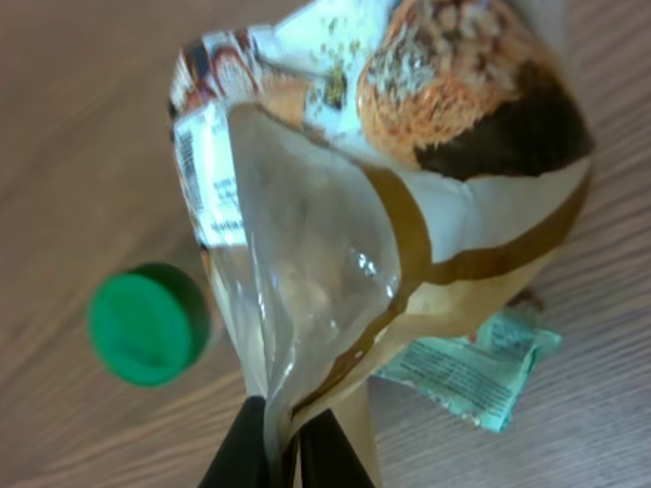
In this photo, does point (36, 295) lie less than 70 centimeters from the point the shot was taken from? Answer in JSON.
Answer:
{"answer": true}
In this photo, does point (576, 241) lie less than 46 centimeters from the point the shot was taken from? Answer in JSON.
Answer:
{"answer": true}
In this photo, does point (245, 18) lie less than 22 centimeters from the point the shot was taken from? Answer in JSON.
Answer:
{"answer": false}
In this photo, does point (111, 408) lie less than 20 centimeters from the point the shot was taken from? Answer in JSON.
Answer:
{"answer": false}
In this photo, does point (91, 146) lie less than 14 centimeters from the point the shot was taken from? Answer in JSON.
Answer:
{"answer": false}
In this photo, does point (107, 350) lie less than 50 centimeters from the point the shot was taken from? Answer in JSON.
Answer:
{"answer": true}
